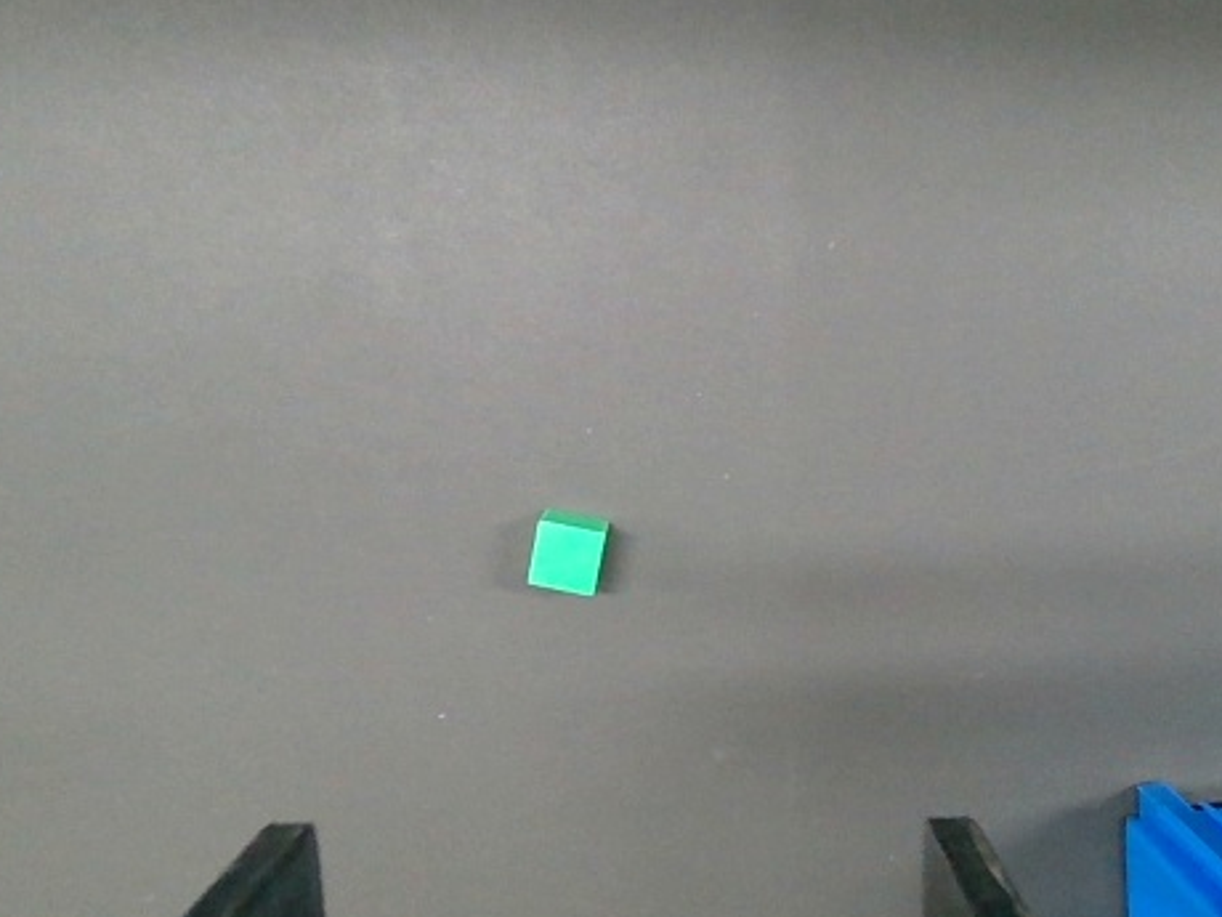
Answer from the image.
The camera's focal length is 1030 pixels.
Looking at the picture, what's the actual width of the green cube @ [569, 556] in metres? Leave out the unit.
0.040
